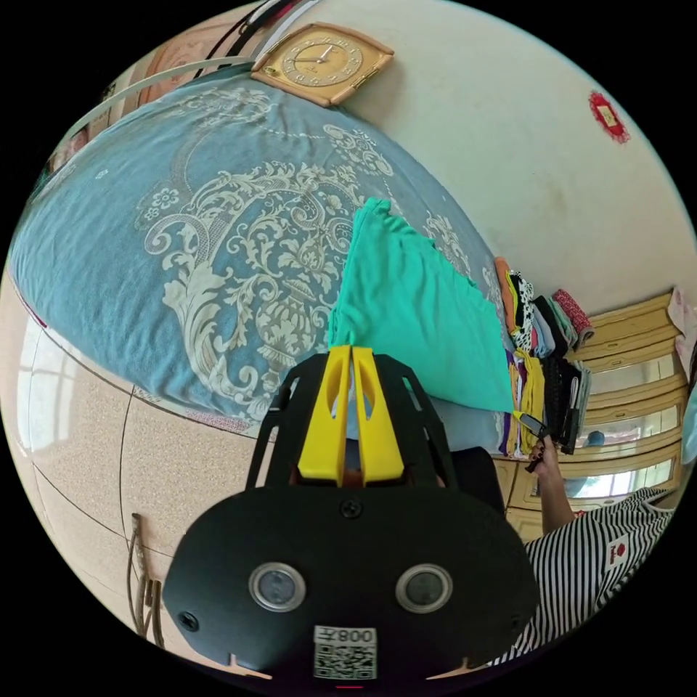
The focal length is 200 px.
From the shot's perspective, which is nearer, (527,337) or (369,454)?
(369,454)

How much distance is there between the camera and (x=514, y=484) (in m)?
1.39

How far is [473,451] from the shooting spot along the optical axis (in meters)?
0.46

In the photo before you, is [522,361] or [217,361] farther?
[522,361]

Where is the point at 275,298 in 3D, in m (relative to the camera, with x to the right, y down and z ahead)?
(-0.093, -0.067, 0.235)

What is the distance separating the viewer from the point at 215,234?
0.654ft

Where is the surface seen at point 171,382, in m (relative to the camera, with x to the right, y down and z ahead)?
(-0.191, 0.030, 0.164)

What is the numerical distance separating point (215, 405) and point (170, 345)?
0.277 feet

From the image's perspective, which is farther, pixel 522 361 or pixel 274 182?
pixel 522 361

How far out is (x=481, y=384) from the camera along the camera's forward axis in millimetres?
495

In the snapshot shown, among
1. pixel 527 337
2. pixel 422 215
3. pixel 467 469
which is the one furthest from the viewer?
pixel 527 337

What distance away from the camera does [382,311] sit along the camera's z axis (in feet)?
1.07

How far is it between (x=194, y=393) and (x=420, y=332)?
1.183 feet

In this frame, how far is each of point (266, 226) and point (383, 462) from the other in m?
0.31

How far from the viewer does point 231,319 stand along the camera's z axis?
0.20 m

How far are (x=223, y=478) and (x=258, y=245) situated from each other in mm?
797

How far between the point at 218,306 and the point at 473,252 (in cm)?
95.1

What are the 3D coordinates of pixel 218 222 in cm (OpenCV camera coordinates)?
(-17.6, -17.3, 20.2)

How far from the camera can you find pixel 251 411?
0.21 m

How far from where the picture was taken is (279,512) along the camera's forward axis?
0.04 m

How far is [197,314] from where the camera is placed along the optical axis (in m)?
0.18

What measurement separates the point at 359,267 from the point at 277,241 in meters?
0.13

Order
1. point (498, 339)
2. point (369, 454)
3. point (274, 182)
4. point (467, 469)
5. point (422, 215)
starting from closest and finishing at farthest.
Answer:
point (369, 454), point (274, 182), point (467, 469), point (422, 215), point (498, 339)
